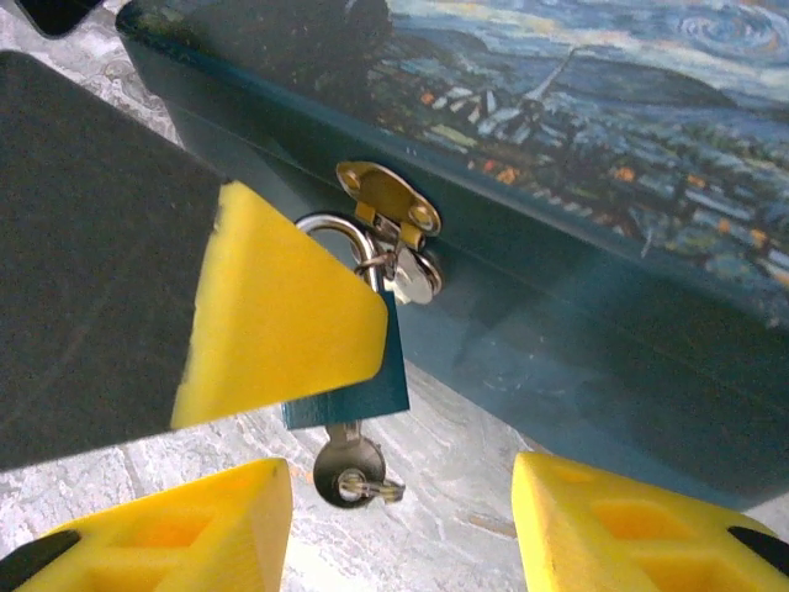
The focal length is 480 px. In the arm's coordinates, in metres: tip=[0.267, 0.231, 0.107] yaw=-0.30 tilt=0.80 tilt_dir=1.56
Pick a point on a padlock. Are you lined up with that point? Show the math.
Padlock: at (364, 400)
Going straight down, the gripper lands at: (473, 466)
Gap right in the image ≈ -0.004 m
Gap up in the image ≈ 0.014 m
Image right, in the arm's axes = (cos(yaw), sin(yaw)) = (cos(-0.30), sin(-0.30)) = (0.955, -0.296)
Image up, in the arm's axes = (-sin(yaw), cos(yaw)) = (0.296, 0.955)
Move = gap right × image right + gap up × image up = -0.004 × (0.955, -0.296) + 0.014 × (0.296, 0.955) = (0.000, 0.015) m
New position = tip + move = (0.267, 0.231) + (0.000, 0.015) = (0.267, 0.246) m
Length of the move = √(0.000² + 0.015²) = 0.015 m
Lined up (within 0.02 m)? 0.015 < 0.02, so yes
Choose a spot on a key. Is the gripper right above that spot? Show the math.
Key: at (343, 470)
Going straight down, the gripper lands at: (473, 466)
Gap right in the image ≈ -0.012 m
Gap up in the image ≈ 0.002 m
Image right, in the arm's axes = (cos(yaw), sin(yaw)) = (cos(-0.30), sin(-0.30)) = (0.955, -0.296)
Image up, in the arm's axes = (-sin(yaw), cos(yaw)) = (0.296, 0.955)
Move = gap right × image right + gap up × image up = -0.012 × (0.955, -0.296) + 0.002 × (0.296, 0.955) = (-0.011, 0.005) m
New position = tip + move = (0.267, 0.231) + (-0.011, 0.005) = (0.256, 0.236) m
Length of the move = √((-0.011)² + 0.005²) = 0.012 m
Lined up (within 0.02 m)? 0.012 < 0.02, so yes
